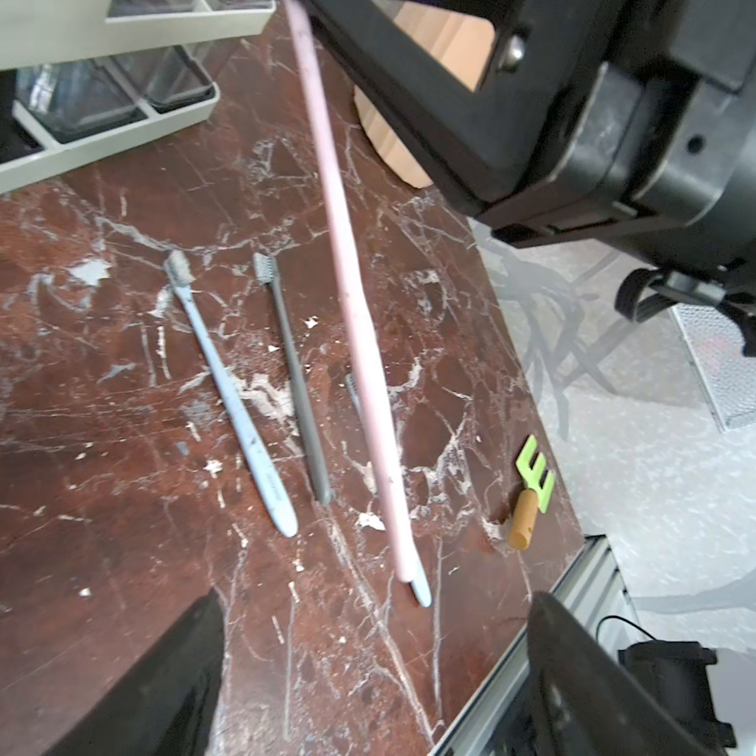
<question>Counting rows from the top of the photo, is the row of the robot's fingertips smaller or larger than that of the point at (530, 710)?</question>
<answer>smaller</answer>
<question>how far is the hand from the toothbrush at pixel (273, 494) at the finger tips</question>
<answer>7.3 inches</answer>
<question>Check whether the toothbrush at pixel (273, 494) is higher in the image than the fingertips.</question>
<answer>yes</answer>
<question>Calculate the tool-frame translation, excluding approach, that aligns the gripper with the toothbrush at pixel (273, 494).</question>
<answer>2.5 inches to the left / 3.8 inches down</answer>
